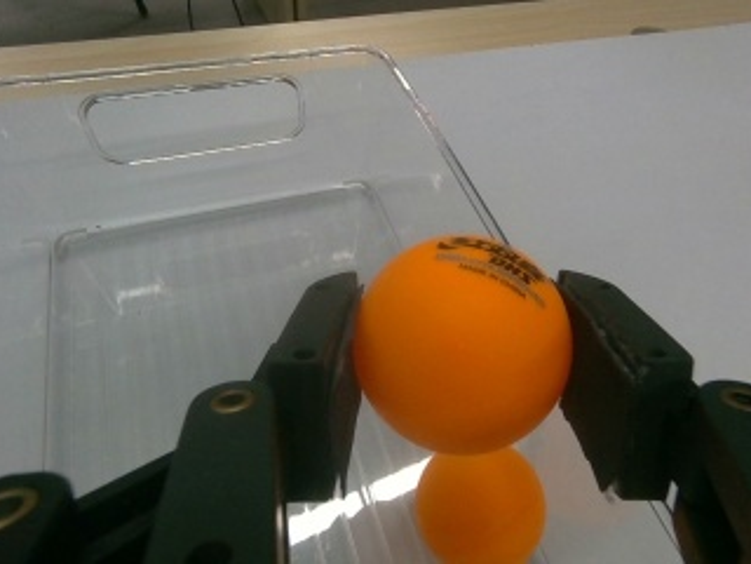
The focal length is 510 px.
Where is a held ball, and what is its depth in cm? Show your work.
Pixel: (482, 504)
Endpoints: (414, 505), (543, 505)
Size in the image = 543 - 414 = 129 px
Physical size ≈ 4.0 cm
Distance = focal length * physical size / size in the image = 510 * 4.0 / 129 = 15.8 cm
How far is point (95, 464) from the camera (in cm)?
18.1
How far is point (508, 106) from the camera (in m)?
0.33
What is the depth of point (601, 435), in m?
0.08
